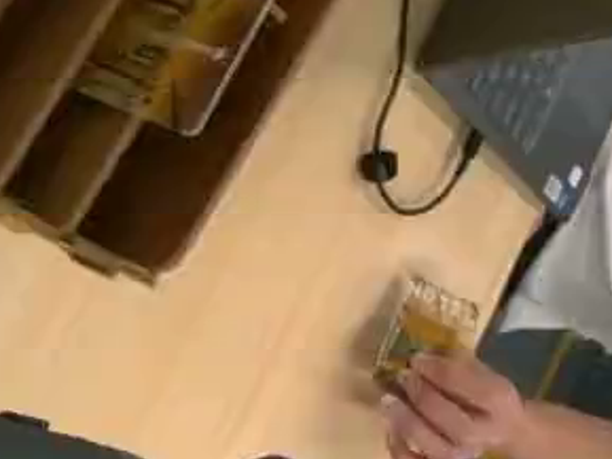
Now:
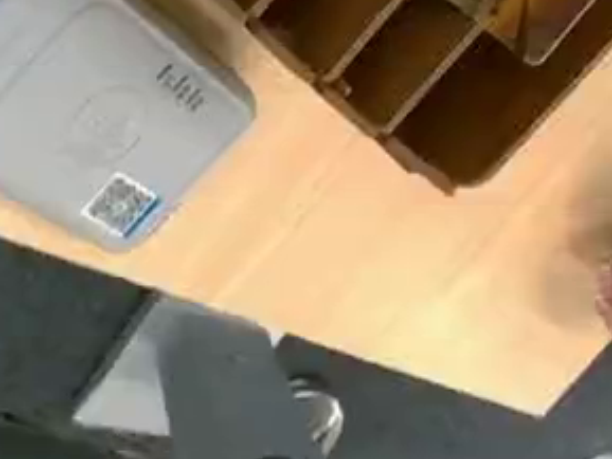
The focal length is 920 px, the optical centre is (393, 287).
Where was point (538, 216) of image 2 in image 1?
[300, 362]
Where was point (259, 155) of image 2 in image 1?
out of view
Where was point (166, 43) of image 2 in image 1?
out of view
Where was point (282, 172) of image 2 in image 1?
[10, 349]
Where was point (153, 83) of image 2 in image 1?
out of view
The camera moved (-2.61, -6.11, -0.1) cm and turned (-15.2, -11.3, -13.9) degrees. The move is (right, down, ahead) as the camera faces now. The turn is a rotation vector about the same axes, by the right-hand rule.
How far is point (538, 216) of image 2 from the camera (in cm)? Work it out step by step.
In image 1: (300, 362)
Lens distortion: small
Without the rotation = (300, 362) rotated by (15.2, 11.3, 13.9) degrees = (496, 115)
Disparity in y = 115 - 216 = -101 px
Pixels from centre = 115 - 287 = -172 px
Depth = (focal length * move down - pixels from centre * move ahead) / disparity = (920 * (-6.11) - (-172) * (-0.1)) / (-101) = (-5621.2 - 17.2) / (-101) = -5638.4 / (-101) = 55.8 cm
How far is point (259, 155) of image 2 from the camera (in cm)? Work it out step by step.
In image 1: out of view, so can't triangulate
Depth ≈ 40.6 cm
